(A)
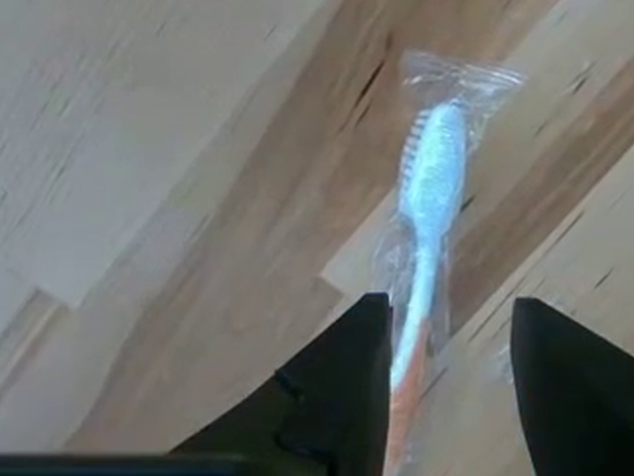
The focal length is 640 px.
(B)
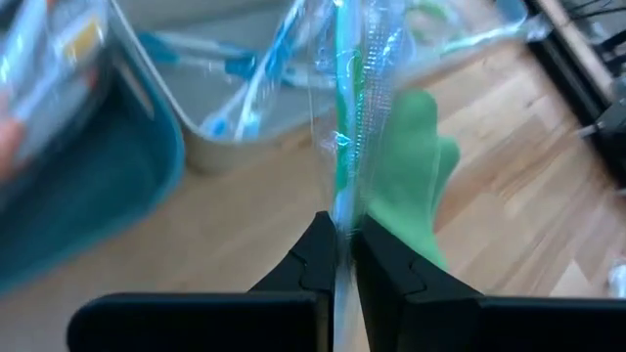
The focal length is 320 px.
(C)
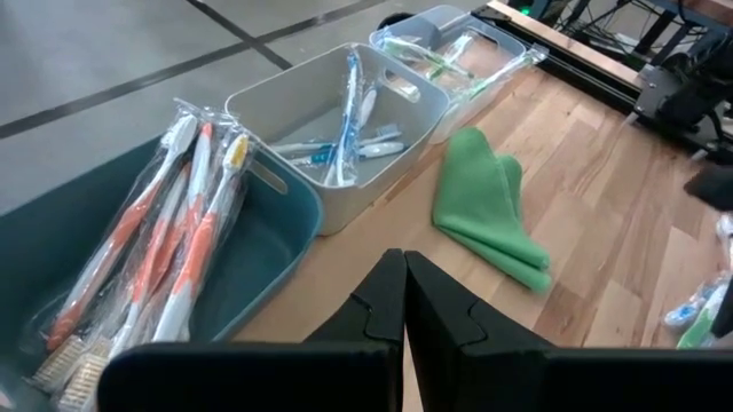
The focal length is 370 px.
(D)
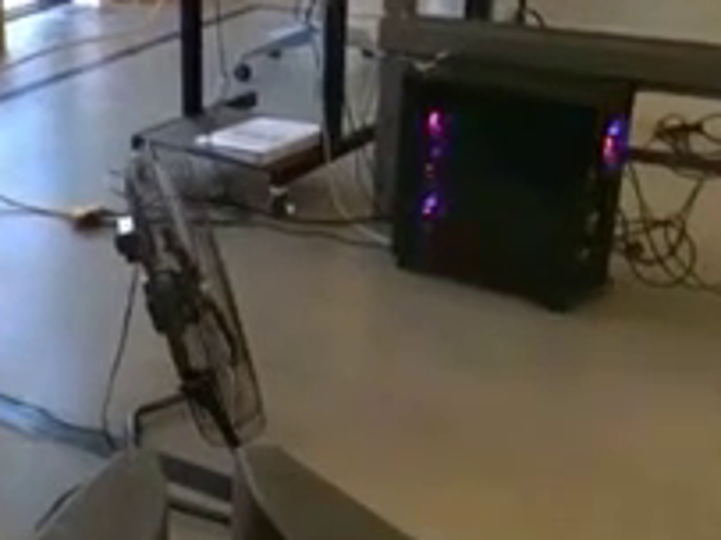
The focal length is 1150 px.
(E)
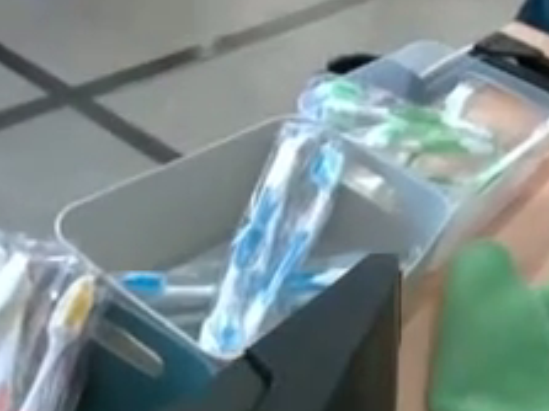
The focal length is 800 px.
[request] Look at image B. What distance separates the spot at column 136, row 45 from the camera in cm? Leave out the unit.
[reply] 16.4
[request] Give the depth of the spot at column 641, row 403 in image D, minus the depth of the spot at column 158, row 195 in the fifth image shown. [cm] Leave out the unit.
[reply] 194.1
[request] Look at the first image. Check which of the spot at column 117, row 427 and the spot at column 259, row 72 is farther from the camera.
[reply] spot at column 117, row 427
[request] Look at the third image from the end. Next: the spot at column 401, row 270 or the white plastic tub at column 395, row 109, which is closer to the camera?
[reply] spot at column 401, row 270
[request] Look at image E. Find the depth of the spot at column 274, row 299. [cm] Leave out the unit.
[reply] 44.5
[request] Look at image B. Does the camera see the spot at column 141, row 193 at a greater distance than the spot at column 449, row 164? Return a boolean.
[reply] False
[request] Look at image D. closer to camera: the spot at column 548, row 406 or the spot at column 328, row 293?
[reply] spot at column 548, row 406
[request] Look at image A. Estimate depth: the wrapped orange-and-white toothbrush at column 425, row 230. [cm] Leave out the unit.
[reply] 17.0
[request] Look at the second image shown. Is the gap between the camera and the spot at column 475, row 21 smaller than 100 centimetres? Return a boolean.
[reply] True
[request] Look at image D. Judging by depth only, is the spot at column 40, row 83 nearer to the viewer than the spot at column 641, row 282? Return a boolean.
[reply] False
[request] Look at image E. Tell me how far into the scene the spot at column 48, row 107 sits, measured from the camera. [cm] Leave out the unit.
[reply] 231.0
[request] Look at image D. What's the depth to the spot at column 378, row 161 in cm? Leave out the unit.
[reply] 310.8
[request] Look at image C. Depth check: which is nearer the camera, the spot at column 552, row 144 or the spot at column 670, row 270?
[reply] spot at column 670, row 270
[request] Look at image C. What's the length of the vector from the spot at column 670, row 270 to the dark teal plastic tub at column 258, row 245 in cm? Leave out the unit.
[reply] 43.7
